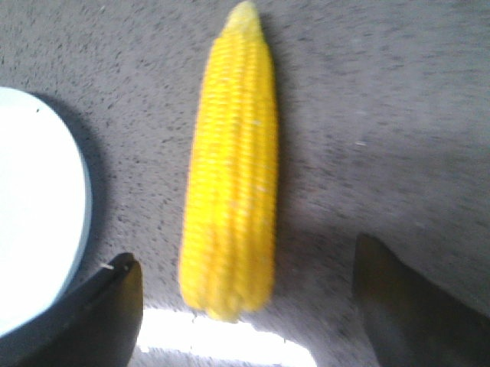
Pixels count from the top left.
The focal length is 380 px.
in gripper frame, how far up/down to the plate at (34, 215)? In the end effector's frame, the vertical correction needed to align with the plate at (34, 215) is 4.5 centimeters down.
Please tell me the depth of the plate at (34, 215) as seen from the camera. It's about 25.7 centimeters away.
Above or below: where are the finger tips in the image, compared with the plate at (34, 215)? The finger tips appear below the plate at (34, 215) in the image.
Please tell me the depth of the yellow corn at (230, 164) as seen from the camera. It's about 19.0 centimeters away.
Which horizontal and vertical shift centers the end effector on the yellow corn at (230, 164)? 1.0 centimeters left and 0.9 centimeters up, then it's aligned.
